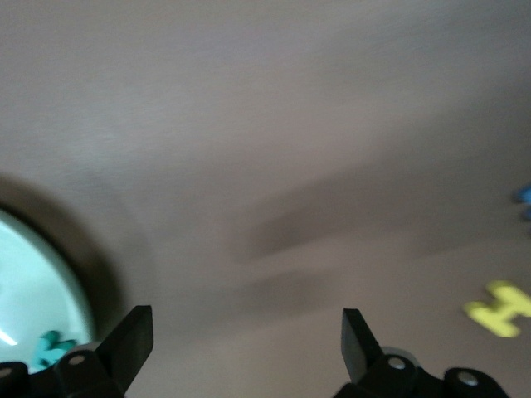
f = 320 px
[request] how far do the fingers have to go forward to get to the pale mint green plate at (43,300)
[reply] About 0.070 m
[request] By how much, and which way, is the pale mint green plate off to the side of the gripper?
[reply] Left 0.156 m
